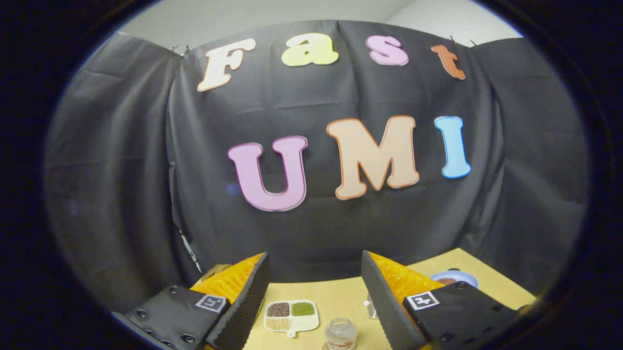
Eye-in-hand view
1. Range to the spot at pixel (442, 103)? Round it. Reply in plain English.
Roughly 66cm.
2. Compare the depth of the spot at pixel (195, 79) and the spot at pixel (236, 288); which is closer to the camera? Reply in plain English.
The spot at pixel (236, 288) is closer.
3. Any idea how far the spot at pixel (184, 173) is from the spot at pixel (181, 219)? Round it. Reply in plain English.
Around 22cm, point to point.
